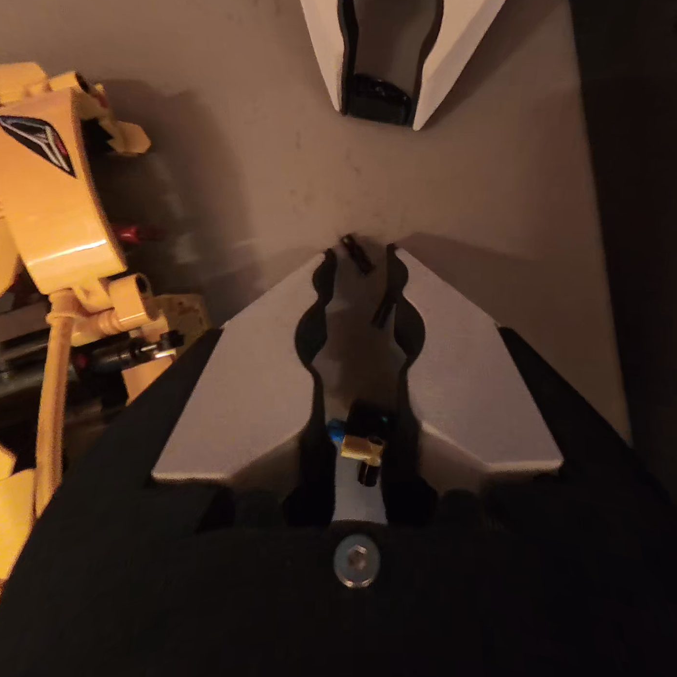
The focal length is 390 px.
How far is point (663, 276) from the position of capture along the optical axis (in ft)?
0.433

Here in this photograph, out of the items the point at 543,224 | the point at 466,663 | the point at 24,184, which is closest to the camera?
the point at 466,663

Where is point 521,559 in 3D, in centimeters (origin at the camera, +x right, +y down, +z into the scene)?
(2.4, 2.7, 5.2)

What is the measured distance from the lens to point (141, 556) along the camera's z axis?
6.0 cm

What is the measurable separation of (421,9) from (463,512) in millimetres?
172

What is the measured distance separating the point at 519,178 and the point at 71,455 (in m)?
0.182

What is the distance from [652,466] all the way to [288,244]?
0.547ft

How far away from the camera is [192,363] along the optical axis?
88 millimetres

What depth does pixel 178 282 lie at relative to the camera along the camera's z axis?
159mm

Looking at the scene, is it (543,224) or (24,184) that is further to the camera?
(543,224)

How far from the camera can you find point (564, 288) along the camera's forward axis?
150 mm

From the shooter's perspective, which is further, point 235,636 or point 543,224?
point 543,224

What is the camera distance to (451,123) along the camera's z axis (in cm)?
14.2

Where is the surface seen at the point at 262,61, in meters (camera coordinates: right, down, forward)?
(-0.029, -0.110, 0.142)

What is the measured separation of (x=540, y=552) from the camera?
0.173ft

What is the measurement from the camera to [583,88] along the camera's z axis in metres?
0.132

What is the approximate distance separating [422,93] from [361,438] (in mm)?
125
